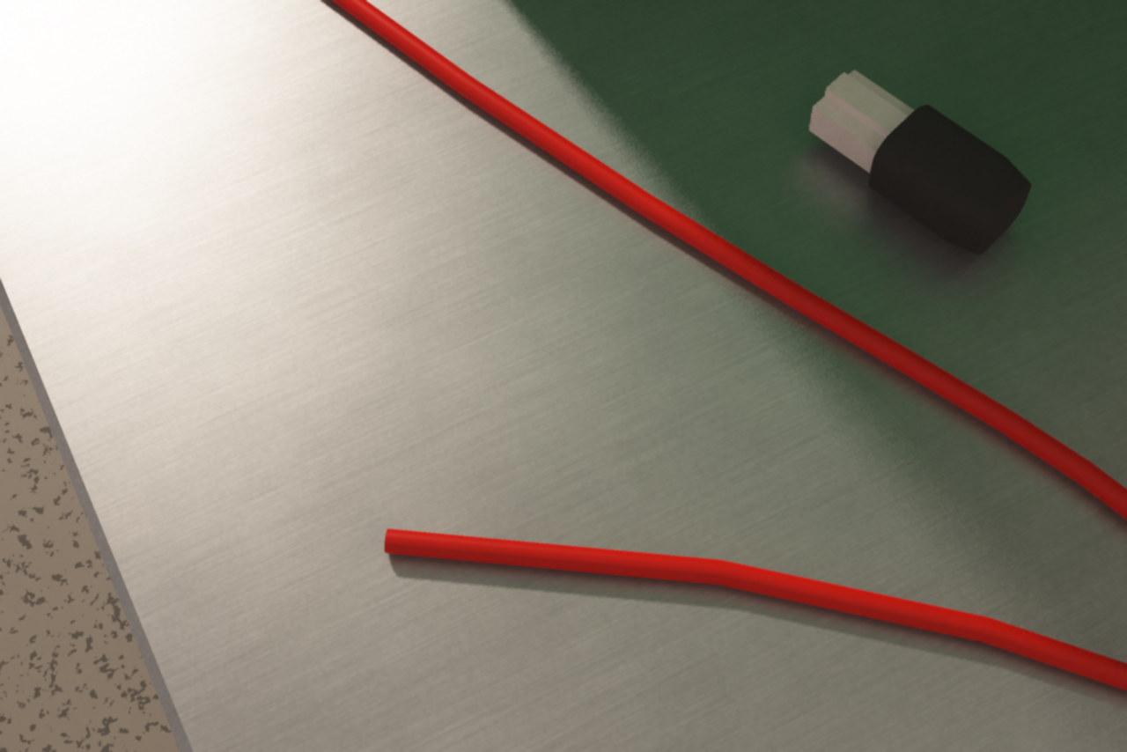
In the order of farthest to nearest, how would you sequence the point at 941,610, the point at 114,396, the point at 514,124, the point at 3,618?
the point at 3,618 > the point at 514,124 > the point at 114,396 > the point at 941,610

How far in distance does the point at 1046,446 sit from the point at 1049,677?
1.48 inches

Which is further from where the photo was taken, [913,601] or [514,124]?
[514,124]

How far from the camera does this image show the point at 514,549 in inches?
9.92

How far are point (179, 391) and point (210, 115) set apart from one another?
59mm

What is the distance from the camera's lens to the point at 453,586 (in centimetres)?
25.3

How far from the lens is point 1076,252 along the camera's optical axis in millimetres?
280

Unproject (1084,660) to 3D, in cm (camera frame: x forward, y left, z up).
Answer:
(24.1, -7.8, -4.3)

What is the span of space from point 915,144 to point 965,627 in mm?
84

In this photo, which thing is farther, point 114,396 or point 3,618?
point 3,618

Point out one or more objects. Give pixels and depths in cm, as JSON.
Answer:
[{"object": "plug", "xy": [923, 162], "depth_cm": 27.3}]

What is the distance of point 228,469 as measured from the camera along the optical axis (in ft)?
0.868

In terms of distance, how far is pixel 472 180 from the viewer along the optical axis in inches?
11.48

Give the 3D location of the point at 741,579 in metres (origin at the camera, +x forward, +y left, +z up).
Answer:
(0.249, -0.028, -0.032)

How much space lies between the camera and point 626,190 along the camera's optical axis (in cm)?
28.5

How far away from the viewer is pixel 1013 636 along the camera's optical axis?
0.243m

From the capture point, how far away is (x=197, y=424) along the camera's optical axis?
0.882 ft
